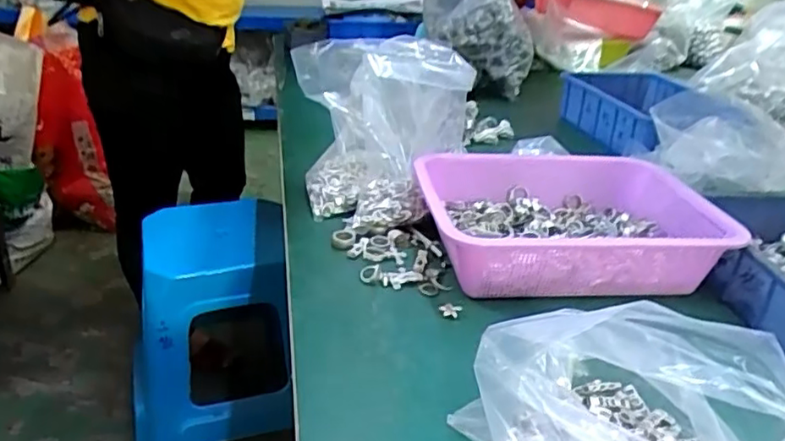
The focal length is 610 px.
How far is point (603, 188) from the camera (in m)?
0.631
